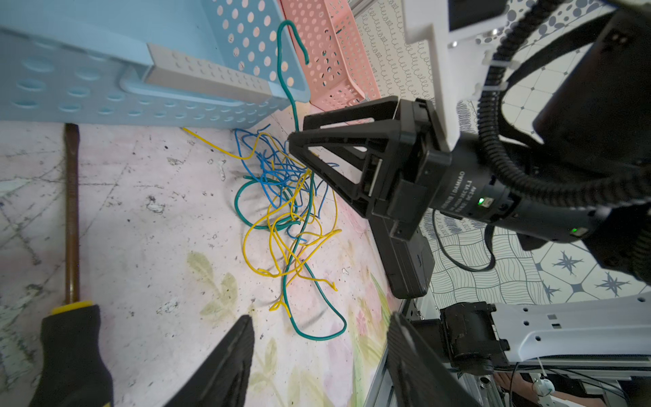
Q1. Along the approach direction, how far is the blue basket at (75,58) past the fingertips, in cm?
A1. Still 4.2 cm.

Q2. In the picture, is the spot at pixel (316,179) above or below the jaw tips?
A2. The spot at pixel (316,179) appears above the jaw tips in the picture.

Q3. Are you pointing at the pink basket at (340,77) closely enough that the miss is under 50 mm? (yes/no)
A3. no

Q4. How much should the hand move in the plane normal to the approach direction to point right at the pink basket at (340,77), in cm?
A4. Move the gripper 3.1 cm to the right and 8.4 cm up.

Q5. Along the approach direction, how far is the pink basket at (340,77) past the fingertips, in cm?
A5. About 35.1 cm.

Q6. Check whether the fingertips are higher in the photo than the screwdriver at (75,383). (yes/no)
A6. Yes.

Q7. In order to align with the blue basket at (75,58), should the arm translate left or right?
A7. Left, as far as I can tell.

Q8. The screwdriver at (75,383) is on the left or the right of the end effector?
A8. That's left.

